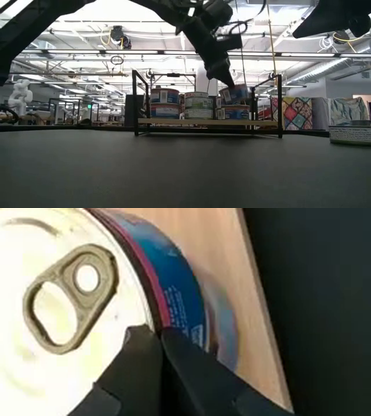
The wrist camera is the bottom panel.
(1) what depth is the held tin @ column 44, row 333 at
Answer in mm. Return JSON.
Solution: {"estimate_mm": 126}
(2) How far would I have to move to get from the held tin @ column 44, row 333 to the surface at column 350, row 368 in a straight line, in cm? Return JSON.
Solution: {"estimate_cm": 15}
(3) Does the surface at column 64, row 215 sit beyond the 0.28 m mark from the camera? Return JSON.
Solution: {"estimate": false}
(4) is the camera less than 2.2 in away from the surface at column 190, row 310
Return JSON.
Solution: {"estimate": false}
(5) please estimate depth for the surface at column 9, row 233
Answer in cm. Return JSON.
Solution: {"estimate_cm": 13}
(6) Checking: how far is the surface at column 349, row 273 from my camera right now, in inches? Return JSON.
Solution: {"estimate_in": 9}
